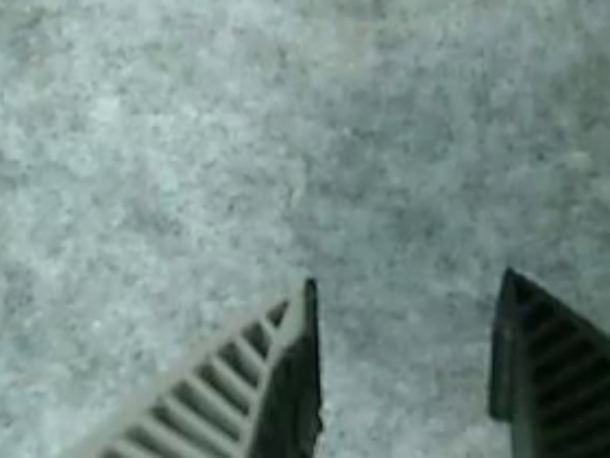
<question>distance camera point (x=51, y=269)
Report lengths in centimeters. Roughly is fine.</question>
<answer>13</answer>
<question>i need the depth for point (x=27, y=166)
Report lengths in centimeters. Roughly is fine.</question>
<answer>13</answer>
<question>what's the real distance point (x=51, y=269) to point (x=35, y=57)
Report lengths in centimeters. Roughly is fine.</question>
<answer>3</answer>
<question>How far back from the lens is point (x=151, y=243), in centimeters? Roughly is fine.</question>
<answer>13</answer>
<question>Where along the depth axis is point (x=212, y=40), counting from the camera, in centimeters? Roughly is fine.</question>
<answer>13</answer>
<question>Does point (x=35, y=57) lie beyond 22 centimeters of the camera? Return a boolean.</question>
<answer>False</answer>
